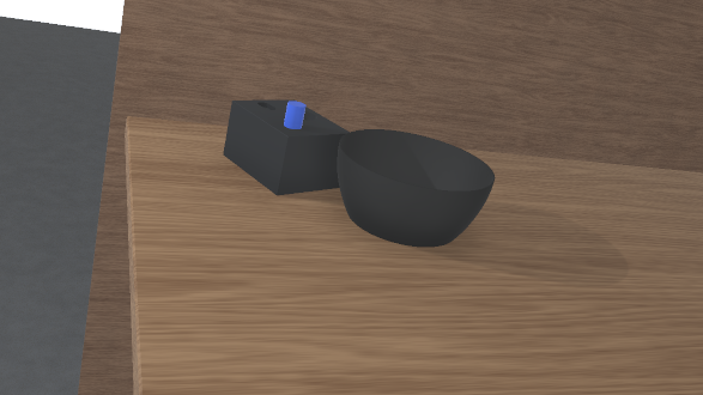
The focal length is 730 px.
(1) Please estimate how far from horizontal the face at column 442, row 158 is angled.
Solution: 81°
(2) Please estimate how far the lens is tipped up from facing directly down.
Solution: 67°
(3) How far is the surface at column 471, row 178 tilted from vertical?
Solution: 12°
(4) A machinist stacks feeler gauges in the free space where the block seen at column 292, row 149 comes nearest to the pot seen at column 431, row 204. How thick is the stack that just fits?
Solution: 0.8 cm
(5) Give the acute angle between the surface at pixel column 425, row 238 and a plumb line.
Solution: 28°
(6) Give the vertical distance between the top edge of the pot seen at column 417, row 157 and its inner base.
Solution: 8.2 cm
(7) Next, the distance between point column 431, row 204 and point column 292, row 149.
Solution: 19.3 cm
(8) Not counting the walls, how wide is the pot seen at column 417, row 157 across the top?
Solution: 19.1 cm
